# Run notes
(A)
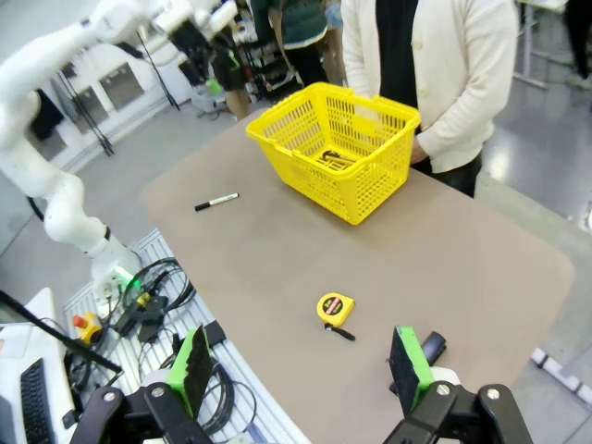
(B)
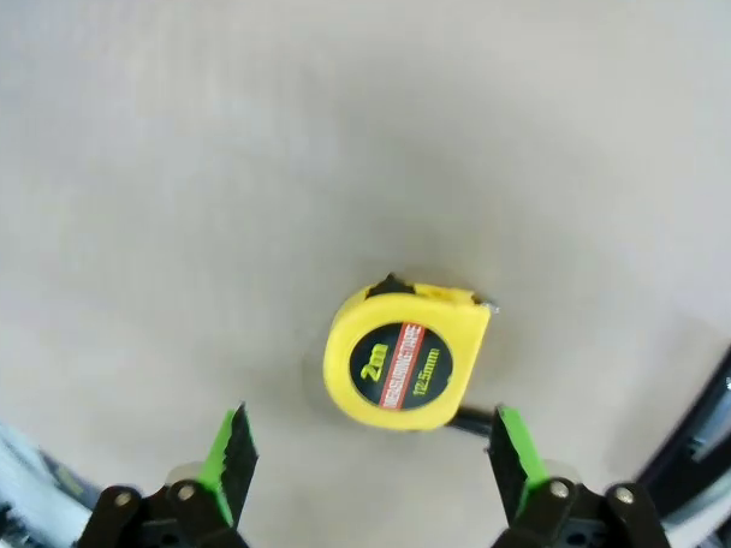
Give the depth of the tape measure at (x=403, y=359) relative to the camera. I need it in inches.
6.2 inches
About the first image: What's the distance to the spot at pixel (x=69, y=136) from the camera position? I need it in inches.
137.4 inches
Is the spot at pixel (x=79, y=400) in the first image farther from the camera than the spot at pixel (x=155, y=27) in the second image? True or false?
true
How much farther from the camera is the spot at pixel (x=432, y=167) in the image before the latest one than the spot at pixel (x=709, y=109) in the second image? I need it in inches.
29.3 inches
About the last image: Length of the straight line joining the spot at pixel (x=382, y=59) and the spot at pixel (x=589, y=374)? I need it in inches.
6.4 inches
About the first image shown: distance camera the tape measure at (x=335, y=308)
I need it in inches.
23.7 inches
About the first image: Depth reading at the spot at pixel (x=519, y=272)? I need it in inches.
21.5 inches
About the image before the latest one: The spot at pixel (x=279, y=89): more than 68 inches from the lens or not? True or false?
true
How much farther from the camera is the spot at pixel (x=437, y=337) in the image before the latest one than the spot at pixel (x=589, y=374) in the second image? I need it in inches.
11.6 inches
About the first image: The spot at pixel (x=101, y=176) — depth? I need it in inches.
134.3 inches
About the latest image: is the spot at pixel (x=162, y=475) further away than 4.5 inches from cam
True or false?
true
